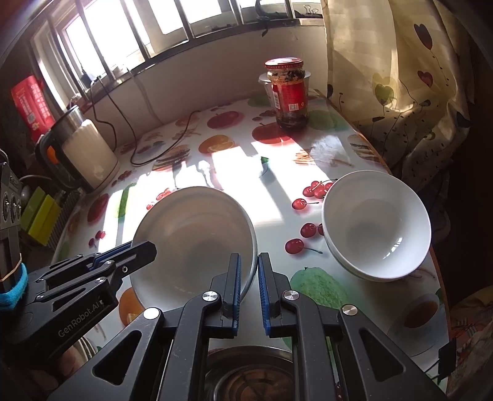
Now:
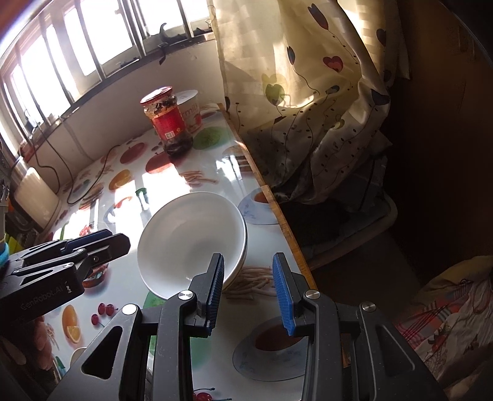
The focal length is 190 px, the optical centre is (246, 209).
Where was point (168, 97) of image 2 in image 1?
[299, 69]
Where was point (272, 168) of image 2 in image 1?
hidden
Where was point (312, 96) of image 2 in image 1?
[411, 104]
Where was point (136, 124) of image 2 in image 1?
[222, 92]
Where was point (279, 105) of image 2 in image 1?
[386, 106]
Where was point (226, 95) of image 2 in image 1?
[330, 83]
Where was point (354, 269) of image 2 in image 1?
hidden
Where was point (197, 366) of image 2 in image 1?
hidden
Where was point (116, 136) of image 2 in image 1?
[197, 101]
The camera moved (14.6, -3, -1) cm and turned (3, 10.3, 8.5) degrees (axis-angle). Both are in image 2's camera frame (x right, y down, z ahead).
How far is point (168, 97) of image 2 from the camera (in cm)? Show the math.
Match in image 1: (299, 69)
Lens distortion: too large to triangulate
Estimated depth ≈ 27.1 cm
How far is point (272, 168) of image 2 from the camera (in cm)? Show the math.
Match in image 1: hidden, so can't triangulate
Estimated depth ≈ 48.5 cm
